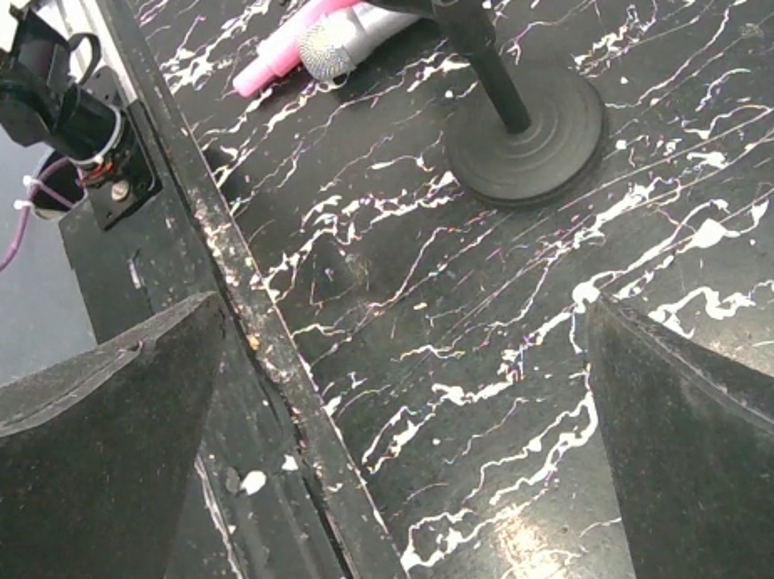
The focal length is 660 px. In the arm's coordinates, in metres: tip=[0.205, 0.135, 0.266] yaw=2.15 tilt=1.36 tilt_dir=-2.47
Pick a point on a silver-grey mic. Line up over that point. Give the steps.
Silver-grey mic: at (345, 35)
Where the gripper would land: (588, 454)
Gap right in the image ≈ -0.137 m
Gap up in the image ≈ 0.304 m
Image right, in the arm's axes = (cos(yaw), sin(yaw)) = (cos(2.15), sin(2.15)) = (-0.547, 0.837)
Image up, in the arm's axes = (-sin(yaw), cos(yaw)) = (-0.837, -0.547)
Move = gap right * image right + gap up * image up = -0.137 * (-0.547, 0.837) + 0.304 * (-0.837, -0.547) = (-0.180, -0.281) m
Goal = tip + move = (0.205, 0.135) + (-0.180, -0.281) = (0.025, -0.146) m
Length of the move = sqrt((-0.180)^2 + (-0.281)^2) = 0.334 m
Lined up before moving (within 0.02 m)? 0.334 >= 0.02, so no
